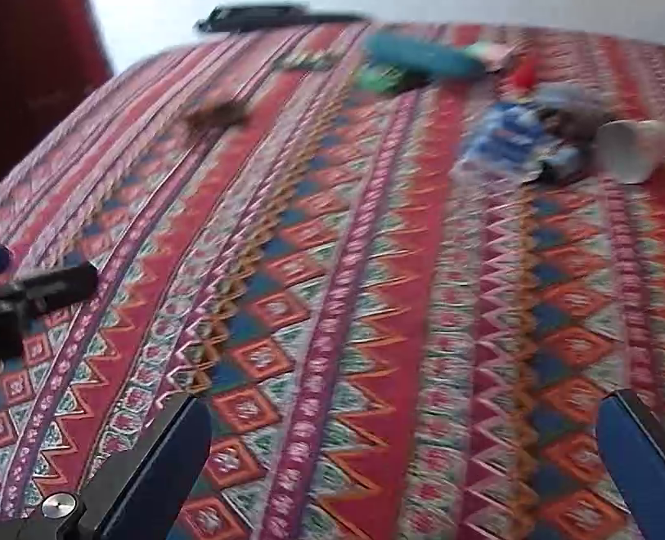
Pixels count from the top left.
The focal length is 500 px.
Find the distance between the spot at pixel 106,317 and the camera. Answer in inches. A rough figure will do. 16 in
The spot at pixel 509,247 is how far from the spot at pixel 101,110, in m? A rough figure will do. 0.65 m
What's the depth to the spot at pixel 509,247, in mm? 383 mm
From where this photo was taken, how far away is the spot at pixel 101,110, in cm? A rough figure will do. 71 cm
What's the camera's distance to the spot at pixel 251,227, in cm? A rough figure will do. 45 cm
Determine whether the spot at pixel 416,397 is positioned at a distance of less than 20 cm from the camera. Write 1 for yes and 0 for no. 0
